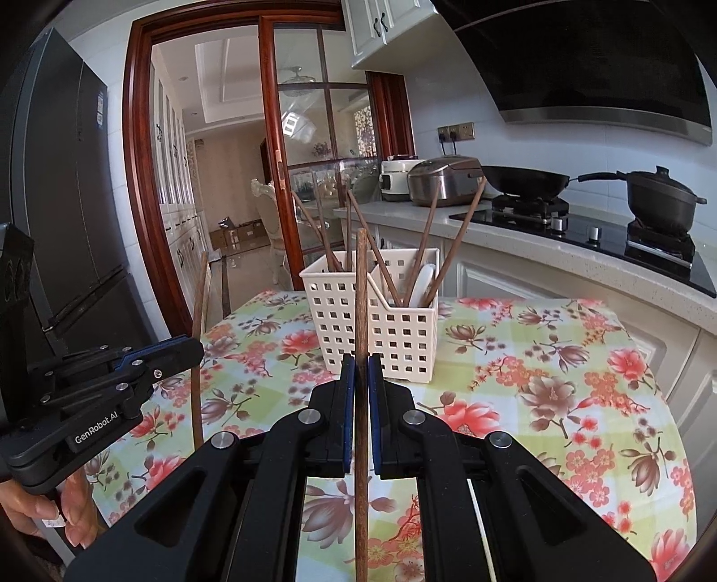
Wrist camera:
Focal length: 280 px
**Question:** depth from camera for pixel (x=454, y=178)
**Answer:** 101.2cm.

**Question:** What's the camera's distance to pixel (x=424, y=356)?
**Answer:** 30.8cm.

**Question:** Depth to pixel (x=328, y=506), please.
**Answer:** 19.4cm.

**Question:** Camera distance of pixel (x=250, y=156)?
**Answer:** 507.7cm.

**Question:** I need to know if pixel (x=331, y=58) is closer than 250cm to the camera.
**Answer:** Yes.

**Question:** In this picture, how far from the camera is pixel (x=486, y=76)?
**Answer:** 73.7cm.

